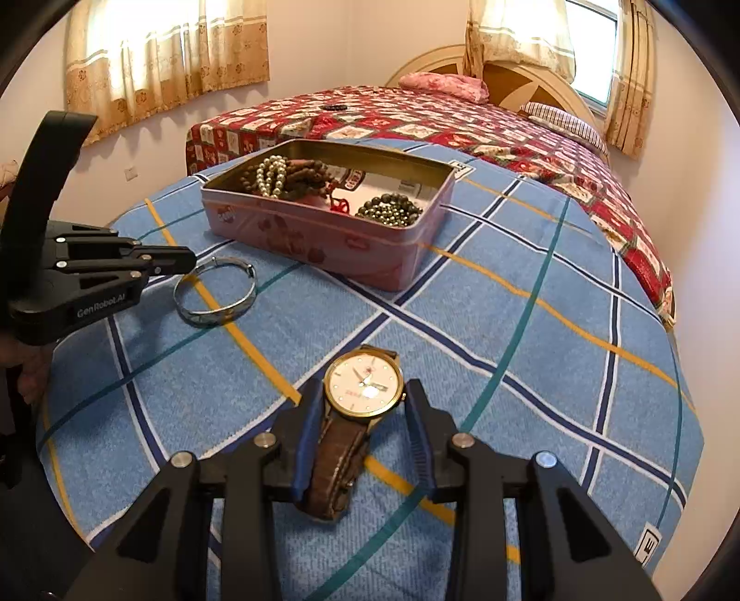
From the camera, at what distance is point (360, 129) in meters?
0.512

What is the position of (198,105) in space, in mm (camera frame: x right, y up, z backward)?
(-1129, 1459, -1311)

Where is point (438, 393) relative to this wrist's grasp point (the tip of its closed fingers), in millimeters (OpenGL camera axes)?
(39, -4, -9)

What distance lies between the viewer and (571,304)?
0.177 m

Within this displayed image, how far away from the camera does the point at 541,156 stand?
1.561 feet

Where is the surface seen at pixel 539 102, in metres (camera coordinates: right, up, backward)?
(1.294, 1.542, -1.301)

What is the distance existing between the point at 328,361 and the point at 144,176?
2.098 meters

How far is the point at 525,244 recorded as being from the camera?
0.229 m

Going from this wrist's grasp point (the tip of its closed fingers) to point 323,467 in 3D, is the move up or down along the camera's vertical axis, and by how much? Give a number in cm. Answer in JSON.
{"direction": "down", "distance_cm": 2.0}

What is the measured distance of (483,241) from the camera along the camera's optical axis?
23.0cm

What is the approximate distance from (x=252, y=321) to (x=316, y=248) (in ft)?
0.217

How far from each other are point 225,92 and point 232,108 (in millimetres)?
158

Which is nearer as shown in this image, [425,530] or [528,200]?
[425,530]

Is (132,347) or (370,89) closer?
(132,347)

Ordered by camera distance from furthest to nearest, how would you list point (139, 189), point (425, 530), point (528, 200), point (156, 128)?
point (139, 189) > point (156, 128) > point (528, 200) > point (425, 530)

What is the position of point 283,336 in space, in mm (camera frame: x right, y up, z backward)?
(-46, -13, -163)

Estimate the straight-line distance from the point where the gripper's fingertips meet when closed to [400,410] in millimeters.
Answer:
22

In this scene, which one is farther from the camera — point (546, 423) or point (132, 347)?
point (132, 347)

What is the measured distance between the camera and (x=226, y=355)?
0.152m

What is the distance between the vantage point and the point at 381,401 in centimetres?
11.4

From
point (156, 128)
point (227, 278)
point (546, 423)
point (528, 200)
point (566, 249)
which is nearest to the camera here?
point (546, 423)

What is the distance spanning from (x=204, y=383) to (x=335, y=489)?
9.6cm

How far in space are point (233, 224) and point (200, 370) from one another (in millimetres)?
130

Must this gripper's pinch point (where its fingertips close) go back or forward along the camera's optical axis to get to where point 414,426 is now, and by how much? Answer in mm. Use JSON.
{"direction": "back", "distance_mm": 35}

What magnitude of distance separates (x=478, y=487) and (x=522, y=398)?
9.5 cm

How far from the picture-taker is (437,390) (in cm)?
14.0

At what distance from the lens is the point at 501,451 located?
0.113m
